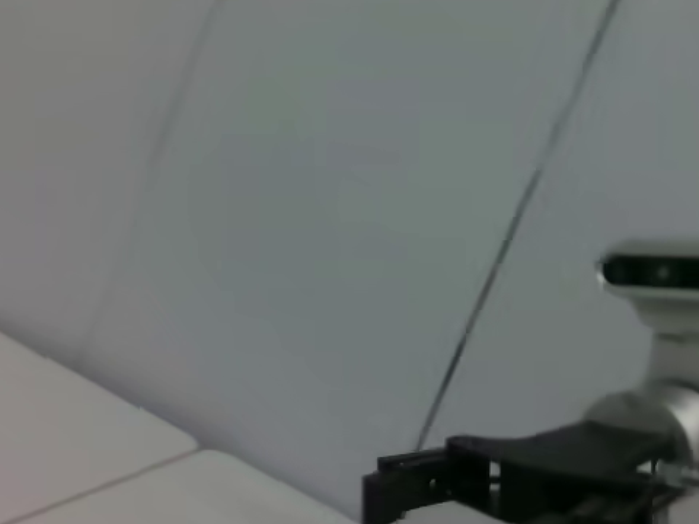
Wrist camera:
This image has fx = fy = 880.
Prompt: Say whether pixel (698,211) sits closer to the lens than pixel (66,66) does. (Y/N)
Response: Y

Prompt: What distance separates pixel (427,106) from the camera (centimeters)? Roughly is fine. Number only.
Response: 87

Prompt: Please tell me the depth of pixel (284,115) as seen from the camera. [centimeters] Roughly is fine. Number only.
Response: 91

Prompt: the depth at pixel (123,251) (centimeters)? Roughly is fine. Number only.
Response: 97

Prompt: From where this photo was taken, how far away is pixel (47,243) (centimeters)? Roughly is fine. Number only.
Response: 99

Prompt: What's the depth to pixel (297,463) (centimeters)? Roughly is fine. Number only.
Response: 92

